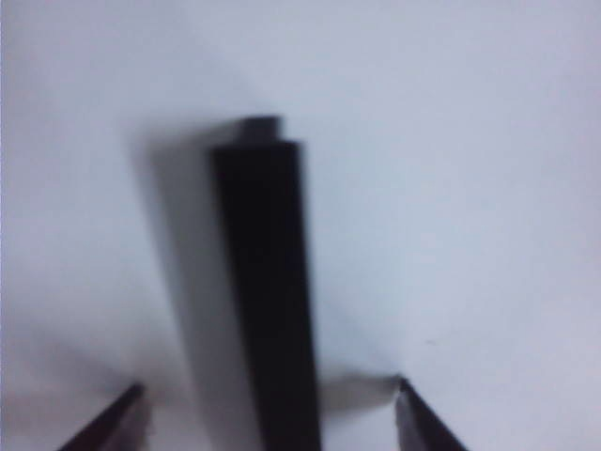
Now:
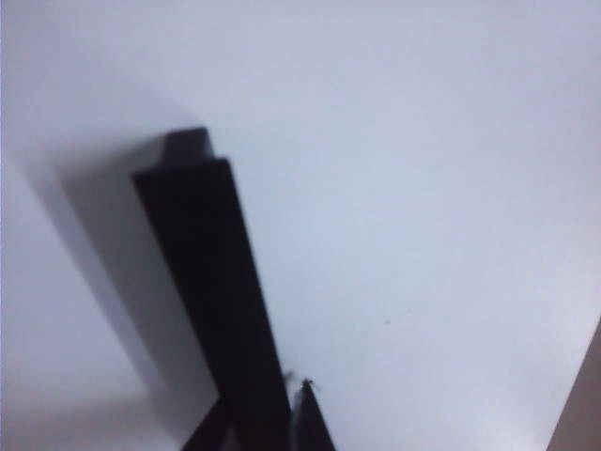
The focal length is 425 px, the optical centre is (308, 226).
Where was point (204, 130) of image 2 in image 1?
moved
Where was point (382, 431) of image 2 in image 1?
out of view
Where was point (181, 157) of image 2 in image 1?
on the gripper
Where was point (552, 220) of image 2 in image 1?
out of view
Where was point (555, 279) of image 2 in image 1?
out of view
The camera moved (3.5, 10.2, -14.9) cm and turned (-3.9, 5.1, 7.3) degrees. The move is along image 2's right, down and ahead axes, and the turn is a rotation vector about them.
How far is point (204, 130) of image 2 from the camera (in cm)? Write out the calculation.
Match in image 1: it moved, so can't triangulate
Depth ≈ 7.2 cm
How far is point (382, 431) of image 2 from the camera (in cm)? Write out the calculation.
Match in image 1: out of view, so can't triangulate
Depth ≈ 12.4 cm
